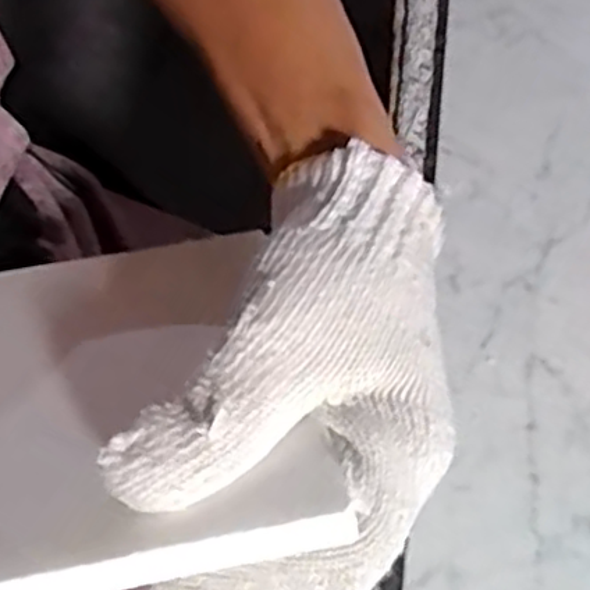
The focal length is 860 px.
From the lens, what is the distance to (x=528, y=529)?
33.5 cm

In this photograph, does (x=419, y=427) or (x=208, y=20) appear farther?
(x=208, y=20)

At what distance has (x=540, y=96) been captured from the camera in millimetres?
429

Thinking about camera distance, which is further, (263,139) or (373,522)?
(263,139)

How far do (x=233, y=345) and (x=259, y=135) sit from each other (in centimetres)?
10.0

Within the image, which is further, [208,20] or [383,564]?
[208,20]

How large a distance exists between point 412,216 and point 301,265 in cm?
4.1

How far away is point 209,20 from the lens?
0.985ft

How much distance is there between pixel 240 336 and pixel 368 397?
0.119 ft

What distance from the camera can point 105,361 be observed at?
25.9cm

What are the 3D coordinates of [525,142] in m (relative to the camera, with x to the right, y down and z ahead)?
(0.111, -0.073, 0.414)

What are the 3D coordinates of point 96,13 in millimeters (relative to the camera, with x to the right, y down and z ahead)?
(-221, -315, 973)

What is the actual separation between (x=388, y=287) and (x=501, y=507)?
0.15 m

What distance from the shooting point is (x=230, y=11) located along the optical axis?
294mm

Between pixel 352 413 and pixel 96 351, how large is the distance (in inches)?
3.49

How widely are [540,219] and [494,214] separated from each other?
21 mm

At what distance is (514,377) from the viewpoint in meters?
0.36

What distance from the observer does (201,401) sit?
20.6 cm

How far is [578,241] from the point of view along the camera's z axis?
0.39 metres

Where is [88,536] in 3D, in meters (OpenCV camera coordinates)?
(-0.047, 0.055, 0.195)

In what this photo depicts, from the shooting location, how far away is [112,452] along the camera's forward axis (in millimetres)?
196
